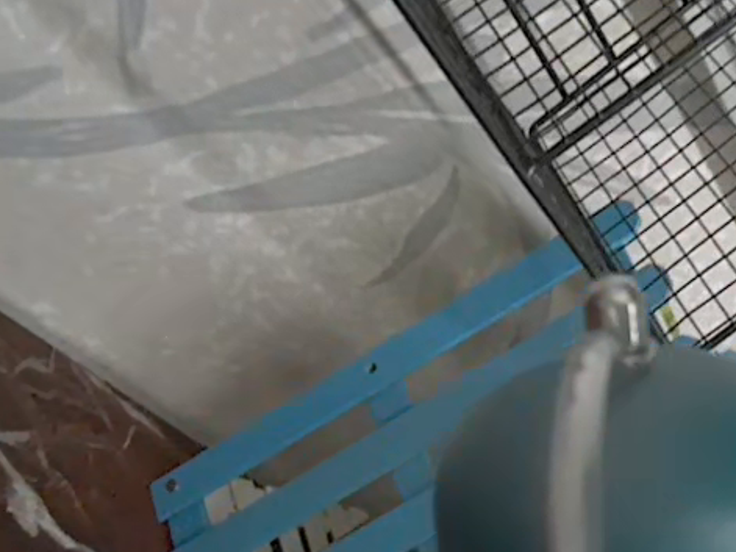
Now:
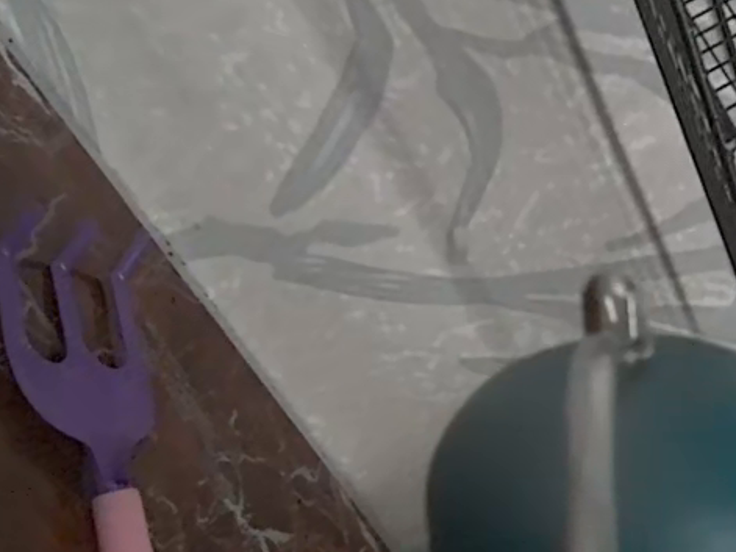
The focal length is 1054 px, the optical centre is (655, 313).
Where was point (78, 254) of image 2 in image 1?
out of view
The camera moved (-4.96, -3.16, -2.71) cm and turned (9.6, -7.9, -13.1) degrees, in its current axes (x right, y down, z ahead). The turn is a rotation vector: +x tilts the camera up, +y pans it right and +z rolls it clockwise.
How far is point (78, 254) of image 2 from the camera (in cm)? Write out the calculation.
Match in image 1: out of view, so can't triangulate
Depth by eye ≈ 46.1 cm
